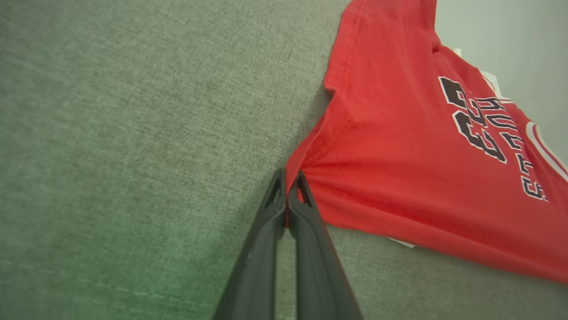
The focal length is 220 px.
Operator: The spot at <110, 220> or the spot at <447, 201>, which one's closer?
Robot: The spot at <110, 220> is nearer.
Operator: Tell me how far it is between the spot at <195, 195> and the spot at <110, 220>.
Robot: Around 1in, point to point.
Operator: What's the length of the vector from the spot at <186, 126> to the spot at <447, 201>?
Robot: Estimated: 7in.
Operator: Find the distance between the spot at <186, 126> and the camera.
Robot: Approximately 4in.
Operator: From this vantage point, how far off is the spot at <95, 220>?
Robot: Close to 3in.
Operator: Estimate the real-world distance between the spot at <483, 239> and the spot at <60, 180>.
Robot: Approximately 10in.
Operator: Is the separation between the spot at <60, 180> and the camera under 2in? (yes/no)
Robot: No
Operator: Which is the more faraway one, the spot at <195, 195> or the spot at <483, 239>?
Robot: The spot at <483, 239> lies farther out.
